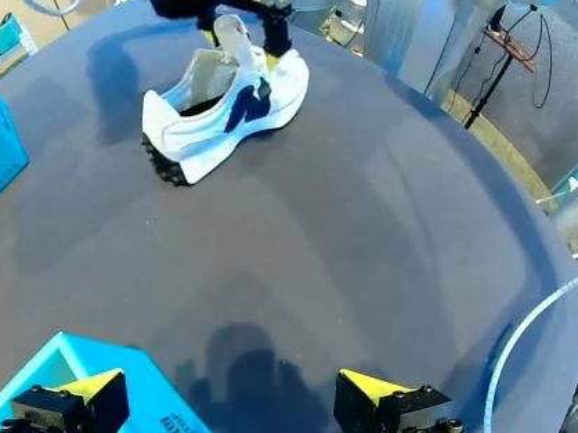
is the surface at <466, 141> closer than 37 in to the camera yes
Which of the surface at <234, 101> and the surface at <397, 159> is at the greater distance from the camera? the surface at <397, 159>
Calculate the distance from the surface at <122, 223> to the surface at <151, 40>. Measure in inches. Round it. about 20 in
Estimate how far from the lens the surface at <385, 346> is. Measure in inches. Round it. about 11 in
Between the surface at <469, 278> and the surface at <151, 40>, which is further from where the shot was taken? the surface at <151, 40>
